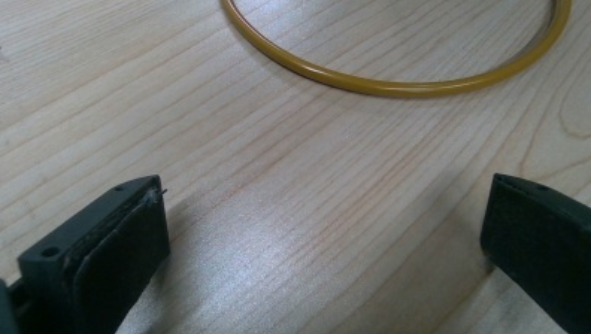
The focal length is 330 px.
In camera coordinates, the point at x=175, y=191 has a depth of 4.6 inches.
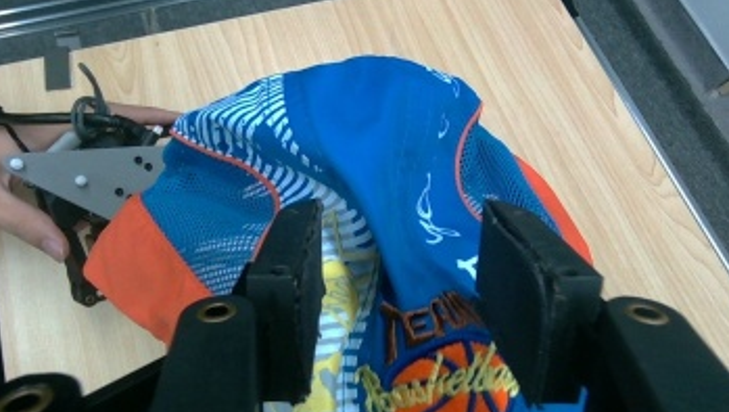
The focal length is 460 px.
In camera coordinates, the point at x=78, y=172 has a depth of 9.4 inches.
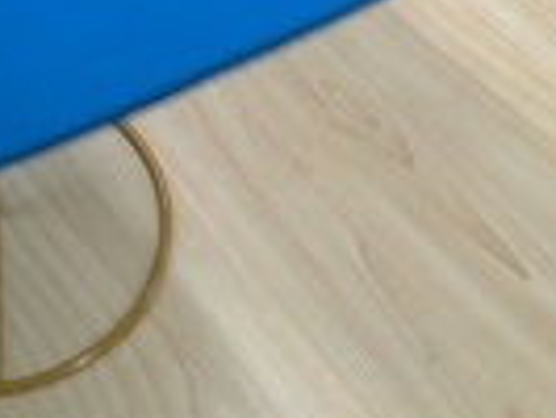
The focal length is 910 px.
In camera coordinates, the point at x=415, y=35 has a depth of 19.0 inches.
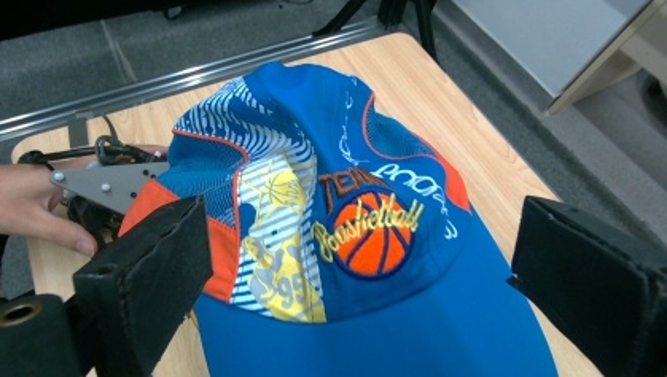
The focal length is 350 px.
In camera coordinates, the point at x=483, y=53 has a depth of 58.6 inches.
